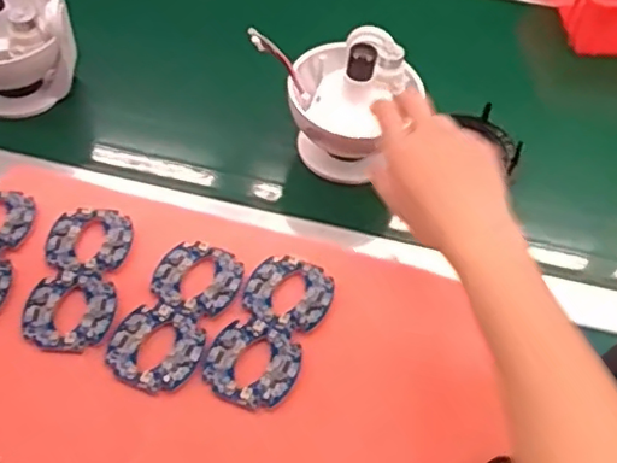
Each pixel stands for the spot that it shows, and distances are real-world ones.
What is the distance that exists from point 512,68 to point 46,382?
732mm

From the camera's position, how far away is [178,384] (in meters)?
0.490

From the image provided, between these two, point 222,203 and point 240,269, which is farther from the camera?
point 222,203

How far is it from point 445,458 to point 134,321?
239 mm

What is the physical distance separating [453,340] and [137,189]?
0.296 m

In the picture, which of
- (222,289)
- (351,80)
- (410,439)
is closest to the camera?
(410,439)

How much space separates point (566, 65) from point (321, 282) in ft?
1.874

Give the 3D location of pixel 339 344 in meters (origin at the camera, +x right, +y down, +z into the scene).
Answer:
(0.022, 0.082, 0.509)

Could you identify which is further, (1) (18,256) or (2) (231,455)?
(1) (18,256)

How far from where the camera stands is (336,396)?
0.488 metres

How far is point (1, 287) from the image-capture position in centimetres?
52.3

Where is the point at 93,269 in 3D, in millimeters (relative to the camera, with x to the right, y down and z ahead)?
(-166, 29, 539)

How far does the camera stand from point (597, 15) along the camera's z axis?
736mm

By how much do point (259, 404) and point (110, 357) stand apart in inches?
4.41

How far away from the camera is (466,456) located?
1.515 feet

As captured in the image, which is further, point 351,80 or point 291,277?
point 351,80

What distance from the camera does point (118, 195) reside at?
58.6 centimetres

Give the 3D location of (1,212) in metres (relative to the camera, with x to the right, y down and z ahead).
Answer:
(-0.250, -0.015, 0.566)

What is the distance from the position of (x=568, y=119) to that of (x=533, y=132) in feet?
0.167

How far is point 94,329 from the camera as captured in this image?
508mm

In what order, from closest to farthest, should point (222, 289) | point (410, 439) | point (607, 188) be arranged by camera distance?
point (410, 439)
point (222, 289)
point (607, 188)

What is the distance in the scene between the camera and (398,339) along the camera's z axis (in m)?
0.510

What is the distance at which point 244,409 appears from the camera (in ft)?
1.585
